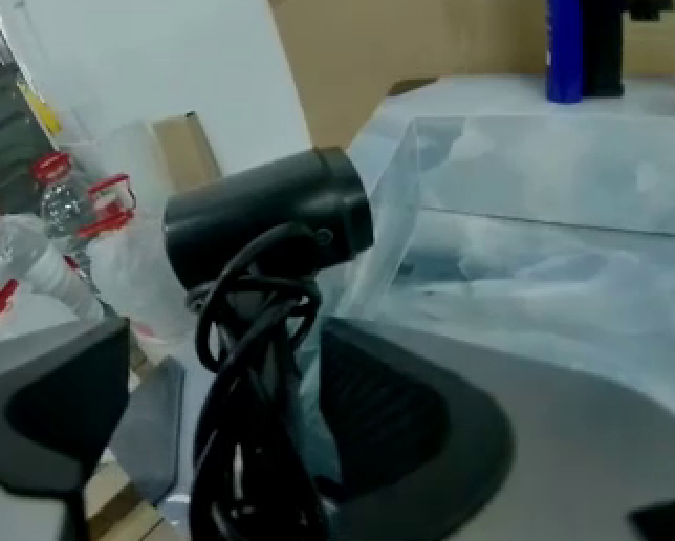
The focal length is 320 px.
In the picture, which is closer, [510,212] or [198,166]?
[510,212]

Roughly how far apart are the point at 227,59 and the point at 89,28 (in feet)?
1.952

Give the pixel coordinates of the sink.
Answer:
[638, 202]

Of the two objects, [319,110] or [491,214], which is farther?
[319,110]

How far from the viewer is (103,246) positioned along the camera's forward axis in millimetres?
539

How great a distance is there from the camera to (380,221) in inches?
11.29

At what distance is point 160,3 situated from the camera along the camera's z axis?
1.469 feet

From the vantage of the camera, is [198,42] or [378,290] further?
[198,42]

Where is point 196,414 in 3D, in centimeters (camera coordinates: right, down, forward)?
(-6.6, 7.8, 15.5)

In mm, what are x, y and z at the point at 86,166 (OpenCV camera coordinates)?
(-735, -274, 706)

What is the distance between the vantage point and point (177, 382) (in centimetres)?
16.7

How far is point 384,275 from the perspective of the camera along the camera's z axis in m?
0.331

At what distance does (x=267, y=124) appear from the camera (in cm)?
61.9

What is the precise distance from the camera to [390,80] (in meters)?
0.431

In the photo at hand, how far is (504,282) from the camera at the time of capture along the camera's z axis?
1.093 ft

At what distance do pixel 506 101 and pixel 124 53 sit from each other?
3.015ft

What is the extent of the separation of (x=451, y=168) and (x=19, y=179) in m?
1.107

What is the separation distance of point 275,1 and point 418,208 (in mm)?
394
